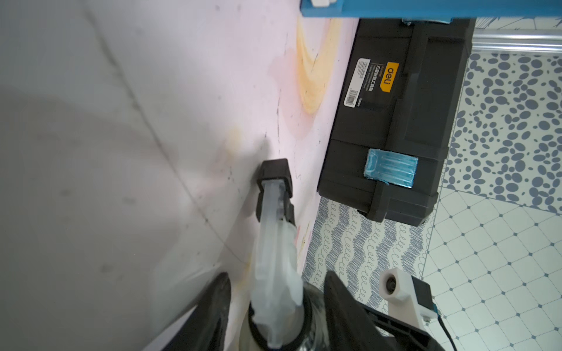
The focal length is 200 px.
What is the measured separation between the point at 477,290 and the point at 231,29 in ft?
2.111

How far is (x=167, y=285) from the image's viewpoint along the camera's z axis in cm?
6.2

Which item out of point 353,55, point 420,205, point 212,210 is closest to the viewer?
point 212,210

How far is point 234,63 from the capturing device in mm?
67

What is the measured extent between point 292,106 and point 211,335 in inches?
4.64

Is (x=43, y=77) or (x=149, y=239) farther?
(x=149, y=239)

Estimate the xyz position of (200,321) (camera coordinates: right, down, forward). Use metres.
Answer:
(-0.026, 0.047, 0.066)

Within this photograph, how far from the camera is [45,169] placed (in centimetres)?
3.1

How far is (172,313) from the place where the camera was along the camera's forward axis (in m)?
0.067

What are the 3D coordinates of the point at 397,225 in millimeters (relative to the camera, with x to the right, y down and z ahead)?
(298, 126, 489)

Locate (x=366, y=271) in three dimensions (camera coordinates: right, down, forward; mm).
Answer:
(227, 239, 500)

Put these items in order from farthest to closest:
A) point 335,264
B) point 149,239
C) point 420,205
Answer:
point 335,264 > point 420,205 > point 149,239

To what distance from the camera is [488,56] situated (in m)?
0.473

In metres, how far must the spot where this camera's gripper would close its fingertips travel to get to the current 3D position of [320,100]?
0.175

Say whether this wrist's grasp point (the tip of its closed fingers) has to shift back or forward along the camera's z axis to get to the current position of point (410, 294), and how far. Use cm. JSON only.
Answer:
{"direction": "forward", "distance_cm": 12.5}

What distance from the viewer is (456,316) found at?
433 millimetres

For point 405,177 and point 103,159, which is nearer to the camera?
point 103,159

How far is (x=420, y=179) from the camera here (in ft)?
1.006

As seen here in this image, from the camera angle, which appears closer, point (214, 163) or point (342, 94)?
point (214, 163)

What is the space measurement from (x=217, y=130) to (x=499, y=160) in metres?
0.639

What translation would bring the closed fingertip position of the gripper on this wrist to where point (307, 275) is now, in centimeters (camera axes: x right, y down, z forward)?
(8.5, 22.0, 45.2)

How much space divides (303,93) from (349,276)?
507 millimetres

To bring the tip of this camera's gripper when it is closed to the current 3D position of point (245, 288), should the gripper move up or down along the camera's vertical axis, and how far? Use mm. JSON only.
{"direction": "down", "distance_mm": 21}

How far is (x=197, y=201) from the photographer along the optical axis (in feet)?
0.216

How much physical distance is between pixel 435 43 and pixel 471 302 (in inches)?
19.72

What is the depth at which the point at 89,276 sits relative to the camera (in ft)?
0.132

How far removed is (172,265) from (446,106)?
406mm
